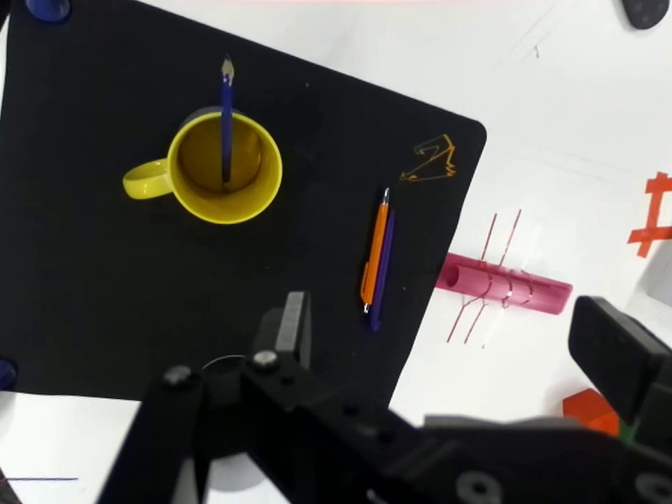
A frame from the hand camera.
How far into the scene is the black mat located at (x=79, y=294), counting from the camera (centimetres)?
44.8 cm
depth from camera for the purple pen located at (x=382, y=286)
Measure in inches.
20.4 in
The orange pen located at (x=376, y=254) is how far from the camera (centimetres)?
50.2 cm
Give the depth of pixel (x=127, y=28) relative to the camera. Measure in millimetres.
388 mm
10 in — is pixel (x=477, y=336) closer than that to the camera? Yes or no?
no
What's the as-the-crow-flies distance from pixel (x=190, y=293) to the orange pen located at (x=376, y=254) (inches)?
7.5 in
